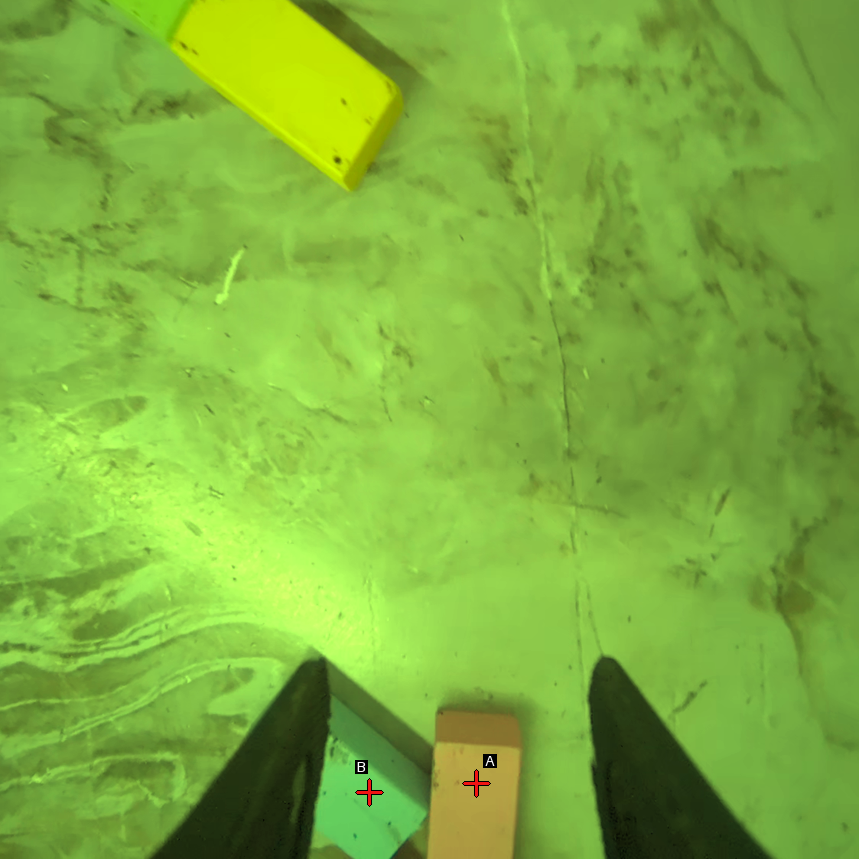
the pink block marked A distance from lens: 0.168 meters
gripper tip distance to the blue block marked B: 0.104 meters
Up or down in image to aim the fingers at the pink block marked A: Down
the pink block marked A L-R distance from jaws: Right 0.004 meters
